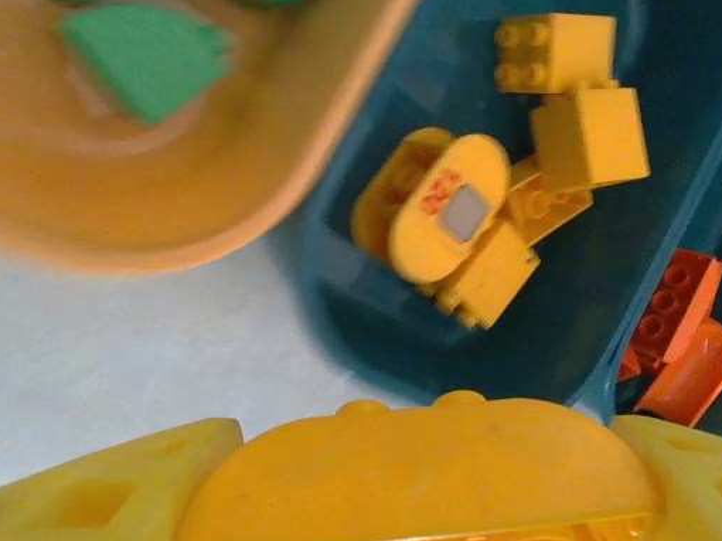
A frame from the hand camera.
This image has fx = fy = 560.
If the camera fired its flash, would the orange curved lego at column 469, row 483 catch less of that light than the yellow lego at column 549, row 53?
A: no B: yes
A: no
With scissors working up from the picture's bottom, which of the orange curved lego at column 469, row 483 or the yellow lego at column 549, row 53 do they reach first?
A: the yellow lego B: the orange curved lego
B: the orange curved lego
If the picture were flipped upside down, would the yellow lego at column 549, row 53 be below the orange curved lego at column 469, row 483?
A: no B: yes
B: yes
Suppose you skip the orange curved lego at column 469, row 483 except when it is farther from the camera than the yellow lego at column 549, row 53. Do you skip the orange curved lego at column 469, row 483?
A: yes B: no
A: yes
